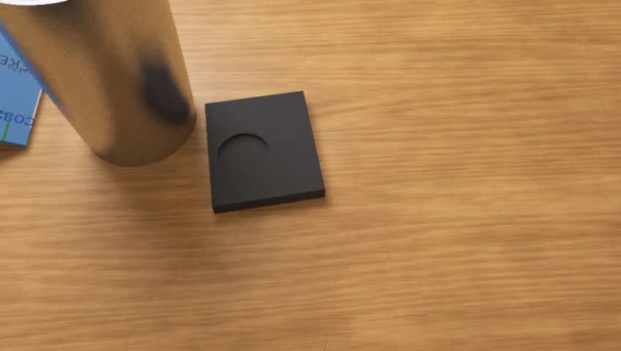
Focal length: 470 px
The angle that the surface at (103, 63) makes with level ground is 89 deg.
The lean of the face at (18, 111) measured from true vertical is 59 deg.
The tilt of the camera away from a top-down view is 32 deg.
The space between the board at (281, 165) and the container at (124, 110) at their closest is 1 centimeter.
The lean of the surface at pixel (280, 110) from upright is 90 deg.
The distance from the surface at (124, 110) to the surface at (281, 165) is 13 centimeters.
